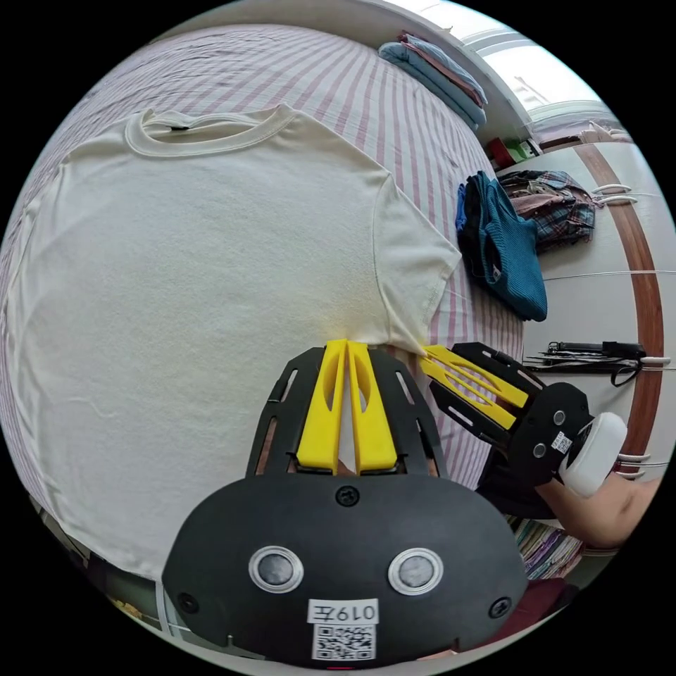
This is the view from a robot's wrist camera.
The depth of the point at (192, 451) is 13 centimeters.
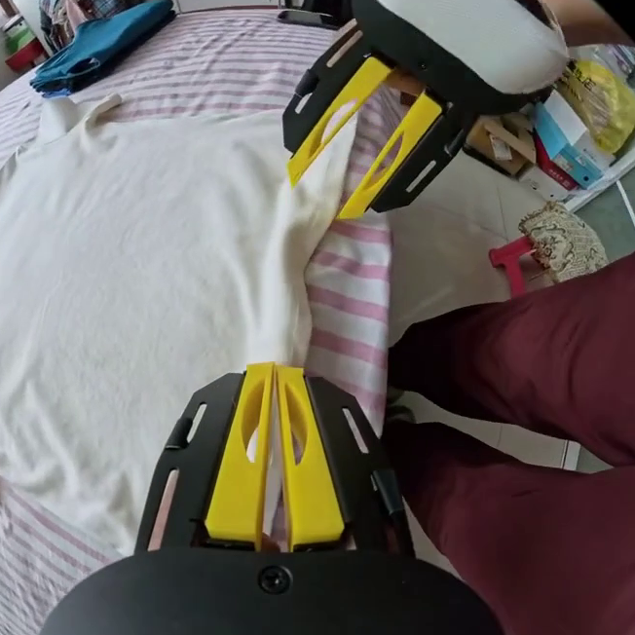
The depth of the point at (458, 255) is 111 centimeters.
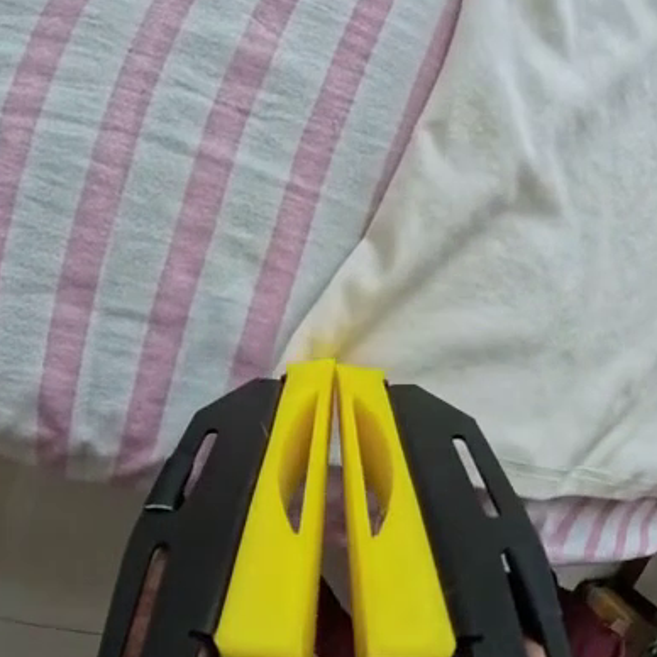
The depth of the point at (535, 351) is 24 centimeters.
